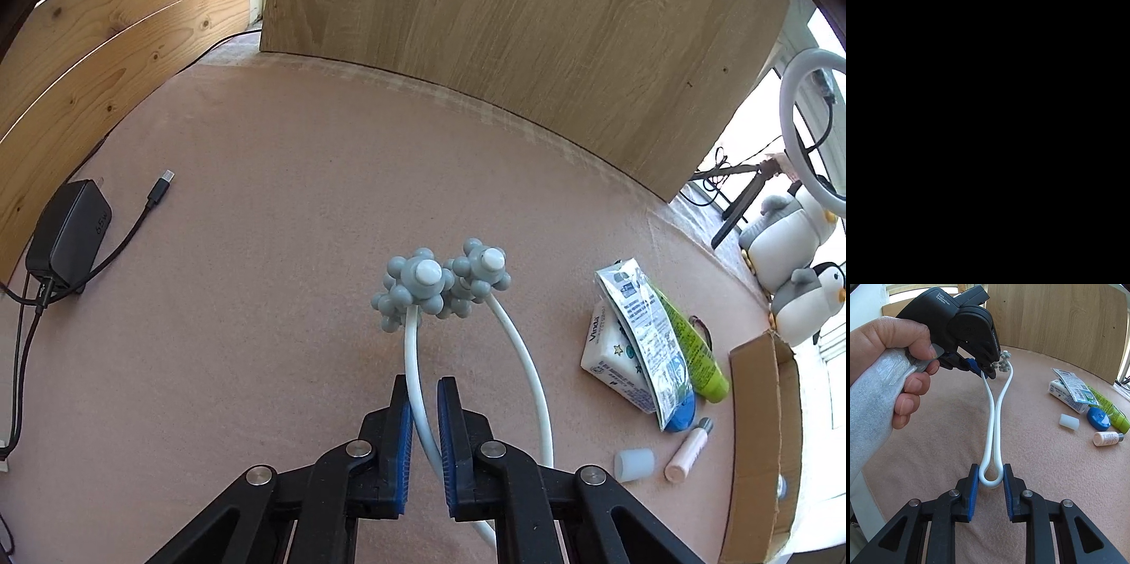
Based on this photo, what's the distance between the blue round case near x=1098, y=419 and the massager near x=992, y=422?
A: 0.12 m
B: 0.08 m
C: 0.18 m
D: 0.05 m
C
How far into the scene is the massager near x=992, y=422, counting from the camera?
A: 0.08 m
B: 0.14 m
B
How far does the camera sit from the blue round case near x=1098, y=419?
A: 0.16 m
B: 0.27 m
A
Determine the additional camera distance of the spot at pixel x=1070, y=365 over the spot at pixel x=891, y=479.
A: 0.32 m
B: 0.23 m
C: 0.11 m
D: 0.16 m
B
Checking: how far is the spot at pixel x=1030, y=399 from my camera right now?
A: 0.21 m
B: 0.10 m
A
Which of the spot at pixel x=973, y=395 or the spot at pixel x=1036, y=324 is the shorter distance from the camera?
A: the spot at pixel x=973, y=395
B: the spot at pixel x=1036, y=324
A
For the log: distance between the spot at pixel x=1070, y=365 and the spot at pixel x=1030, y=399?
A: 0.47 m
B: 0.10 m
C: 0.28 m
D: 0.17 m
C
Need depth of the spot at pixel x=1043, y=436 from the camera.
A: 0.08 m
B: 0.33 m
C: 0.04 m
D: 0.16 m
D
